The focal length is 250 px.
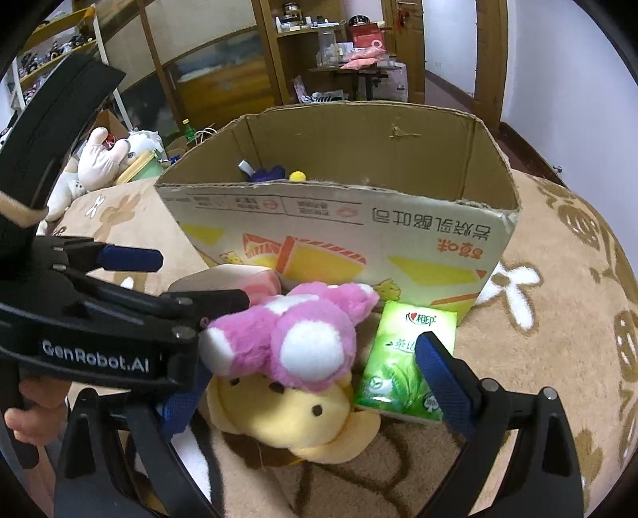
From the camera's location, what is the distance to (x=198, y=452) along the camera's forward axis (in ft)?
0.420

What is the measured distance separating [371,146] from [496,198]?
0.456ft

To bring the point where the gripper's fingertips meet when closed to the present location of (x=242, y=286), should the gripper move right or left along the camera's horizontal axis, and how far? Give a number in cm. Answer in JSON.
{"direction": "left", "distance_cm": 4.9}

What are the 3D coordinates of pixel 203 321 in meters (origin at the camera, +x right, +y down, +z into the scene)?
(-0.047, 0.024, 0.093)

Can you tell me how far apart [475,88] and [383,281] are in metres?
1.970

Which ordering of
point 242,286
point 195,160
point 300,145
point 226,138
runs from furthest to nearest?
point 300,145 > point 226,138 > point 195,160 > point 242,286

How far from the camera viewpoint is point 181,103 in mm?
1107

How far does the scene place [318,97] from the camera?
1.082m

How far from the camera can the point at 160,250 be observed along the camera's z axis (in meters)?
0.273

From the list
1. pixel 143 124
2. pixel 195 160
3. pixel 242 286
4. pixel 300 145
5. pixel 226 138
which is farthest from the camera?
pixel 143 124

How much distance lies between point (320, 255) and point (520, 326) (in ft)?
0.557

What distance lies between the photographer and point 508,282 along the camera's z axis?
0.551 ft

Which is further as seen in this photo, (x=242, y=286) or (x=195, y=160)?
(x=195, y=160)

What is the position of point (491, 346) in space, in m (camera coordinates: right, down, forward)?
(0.129, 0.061, 0.143)

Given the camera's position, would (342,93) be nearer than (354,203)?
No

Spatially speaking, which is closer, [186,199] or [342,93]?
[186,199]

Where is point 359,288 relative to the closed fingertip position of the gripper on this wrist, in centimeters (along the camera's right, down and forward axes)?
(2.2, -2.3, 0.7)

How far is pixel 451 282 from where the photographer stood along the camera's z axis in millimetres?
125

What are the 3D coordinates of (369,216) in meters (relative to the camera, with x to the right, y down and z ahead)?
(0.023, -0.022, 0.110)

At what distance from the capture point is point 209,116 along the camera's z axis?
1200 mm

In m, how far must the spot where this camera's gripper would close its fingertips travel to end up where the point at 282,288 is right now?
0.085

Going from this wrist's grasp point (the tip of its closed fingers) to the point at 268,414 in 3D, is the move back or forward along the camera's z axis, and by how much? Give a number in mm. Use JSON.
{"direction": "back", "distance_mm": 20}

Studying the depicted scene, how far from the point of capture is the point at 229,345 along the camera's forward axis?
0.083 m

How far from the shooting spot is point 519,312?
149mm

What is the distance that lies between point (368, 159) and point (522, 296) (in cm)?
19.7

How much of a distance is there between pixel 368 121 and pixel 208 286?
0.195 meters

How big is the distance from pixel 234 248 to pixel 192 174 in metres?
0.086
